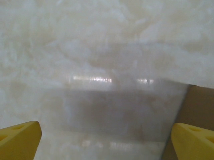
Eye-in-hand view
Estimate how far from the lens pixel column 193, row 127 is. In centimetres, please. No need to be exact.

Estimated at 8 centimetres.

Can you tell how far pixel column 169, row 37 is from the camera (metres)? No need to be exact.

The camera is 0.18 metres from pixel column 169, row 37.

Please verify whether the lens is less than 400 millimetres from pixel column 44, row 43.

yep

